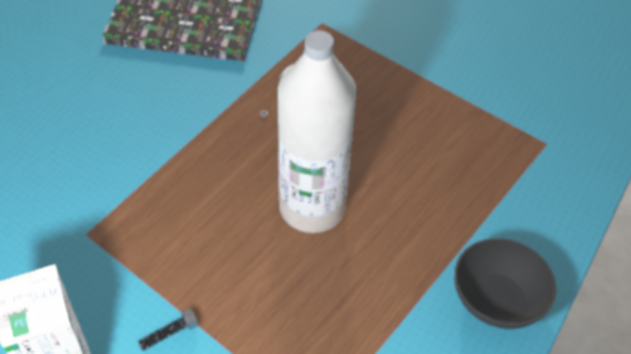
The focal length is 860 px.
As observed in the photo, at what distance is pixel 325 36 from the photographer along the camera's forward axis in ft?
3.04

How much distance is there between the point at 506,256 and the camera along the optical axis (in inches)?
43.74

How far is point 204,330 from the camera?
1.06m

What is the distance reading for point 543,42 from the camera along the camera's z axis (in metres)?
1.36

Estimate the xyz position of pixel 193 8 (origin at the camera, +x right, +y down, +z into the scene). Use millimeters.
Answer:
(-195, -272, 1369)

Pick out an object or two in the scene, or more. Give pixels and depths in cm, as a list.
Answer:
- book (186, 15): 135.8 cm
- box (45, 342): 85.0 cm
- bolt (169, 329): 104.0 cm

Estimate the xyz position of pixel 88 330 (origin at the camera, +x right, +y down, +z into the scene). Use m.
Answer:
(-0.278, 0.190, 1.053)

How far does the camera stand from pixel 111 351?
3.407ft

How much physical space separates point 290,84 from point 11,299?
375 millimetres

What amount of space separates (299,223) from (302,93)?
24.0 centimetres

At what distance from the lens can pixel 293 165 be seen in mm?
1041

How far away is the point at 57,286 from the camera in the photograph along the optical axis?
33.75 inches

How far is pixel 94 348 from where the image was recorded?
3.411 feet
